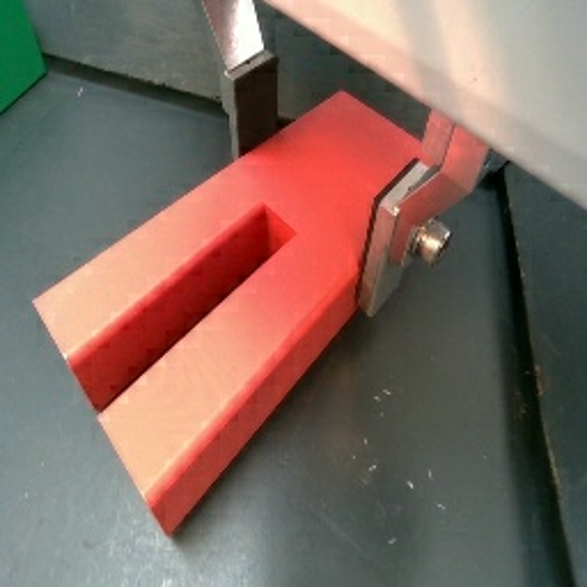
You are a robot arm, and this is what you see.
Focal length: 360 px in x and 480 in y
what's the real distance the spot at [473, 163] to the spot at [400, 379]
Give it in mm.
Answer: Close to 63 mm.
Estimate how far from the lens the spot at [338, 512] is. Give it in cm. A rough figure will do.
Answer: 11 cm or so.
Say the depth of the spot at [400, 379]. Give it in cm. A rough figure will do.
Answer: Close to 13 cm.
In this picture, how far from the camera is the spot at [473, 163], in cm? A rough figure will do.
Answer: Close to 10 cm.
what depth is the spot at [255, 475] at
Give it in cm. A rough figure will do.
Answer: Somewhere near 11 cm.
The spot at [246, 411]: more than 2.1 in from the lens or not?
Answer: yes
